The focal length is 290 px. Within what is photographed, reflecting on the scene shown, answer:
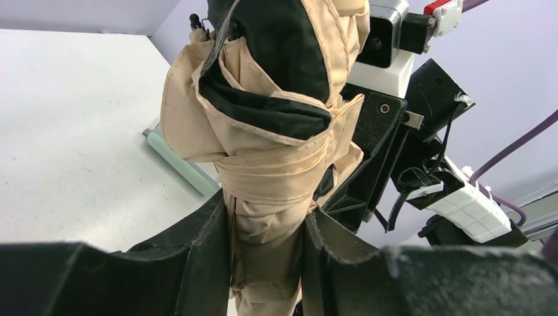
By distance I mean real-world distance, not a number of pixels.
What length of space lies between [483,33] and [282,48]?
0.794 meters

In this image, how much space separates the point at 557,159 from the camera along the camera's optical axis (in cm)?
69.8

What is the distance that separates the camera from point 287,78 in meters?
0.080

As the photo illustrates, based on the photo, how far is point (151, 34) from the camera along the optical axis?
81.8 cm

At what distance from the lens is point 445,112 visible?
241mm

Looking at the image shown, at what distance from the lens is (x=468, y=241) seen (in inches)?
17.98

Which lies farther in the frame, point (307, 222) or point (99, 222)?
point (99, 222)

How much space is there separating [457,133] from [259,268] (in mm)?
816

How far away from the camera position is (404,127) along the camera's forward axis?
20.1 cm

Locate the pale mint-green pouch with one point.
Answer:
(179, 161)

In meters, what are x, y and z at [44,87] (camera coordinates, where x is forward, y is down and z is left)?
(0.469, -0.124, 0.389)

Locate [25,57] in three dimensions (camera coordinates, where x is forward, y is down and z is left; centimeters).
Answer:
(47.2, -17.4, 42.3)

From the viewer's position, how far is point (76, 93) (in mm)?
512

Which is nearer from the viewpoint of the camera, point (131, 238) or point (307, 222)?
point (307, 222)

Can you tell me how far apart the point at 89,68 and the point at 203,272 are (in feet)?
2.105

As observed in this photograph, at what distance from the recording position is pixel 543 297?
29 millimetres

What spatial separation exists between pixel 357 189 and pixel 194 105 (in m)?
0.147

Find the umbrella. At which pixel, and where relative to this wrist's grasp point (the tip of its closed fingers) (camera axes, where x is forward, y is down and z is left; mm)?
(266, 151), offset (-64, -20, -2)

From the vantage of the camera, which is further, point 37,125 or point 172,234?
point 37,125
